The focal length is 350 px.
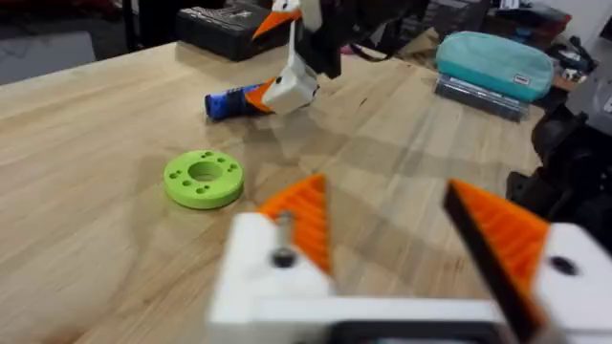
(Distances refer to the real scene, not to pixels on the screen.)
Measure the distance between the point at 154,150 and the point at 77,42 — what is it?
123.5 cm

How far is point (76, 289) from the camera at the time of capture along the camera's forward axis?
28.6 cm

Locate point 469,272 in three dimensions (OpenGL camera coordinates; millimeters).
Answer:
(182, -106, -379)

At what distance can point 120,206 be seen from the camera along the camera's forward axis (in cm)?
36.4

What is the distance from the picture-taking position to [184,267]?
32.0 centimetres

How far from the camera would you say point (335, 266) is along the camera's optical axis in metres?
0.352

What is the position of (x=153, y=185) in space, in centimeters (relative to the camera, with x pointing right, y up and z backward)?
(-17.1, -1.2, -39.7)

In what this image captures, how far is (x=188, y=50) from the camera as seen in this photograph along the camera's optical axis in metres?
0.725

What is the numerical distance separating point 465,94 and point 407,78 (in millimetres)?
137

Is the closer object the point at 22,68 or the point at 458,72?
the point at 458,72

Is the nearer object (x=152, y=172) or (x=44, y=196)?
(x=44, y=196)

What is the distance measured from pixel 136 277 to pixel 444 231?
33.9 centimetres

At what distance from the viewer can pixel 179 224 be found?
1.178ft

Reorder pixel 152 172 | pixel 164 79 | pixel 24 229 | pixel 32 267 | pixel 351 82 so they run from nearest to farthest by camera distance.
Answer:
pixel 32 267
pixel 24 229
pixel 152 172
pixel 164 79
pixel 351 82

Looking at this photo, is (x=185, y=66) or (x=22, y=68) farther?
(x=22, y=68)

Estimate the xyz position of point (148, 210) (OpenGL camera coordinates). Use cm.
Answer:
(-16.3, -3.7, -36.7)

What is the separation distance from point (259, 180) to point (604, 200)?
0.376m

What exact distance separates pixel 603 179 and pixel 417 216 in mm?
188

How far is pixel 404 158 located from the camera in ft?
1.780

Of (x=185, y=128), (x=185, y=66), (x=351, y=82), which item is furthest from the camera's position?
(x=351, y=82)

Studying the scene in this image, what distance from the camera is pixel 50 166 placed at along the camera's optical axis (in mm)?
391

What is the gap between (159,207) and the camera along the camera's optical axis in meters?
0.372

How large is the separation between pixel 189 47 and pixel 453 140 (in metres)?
0.563
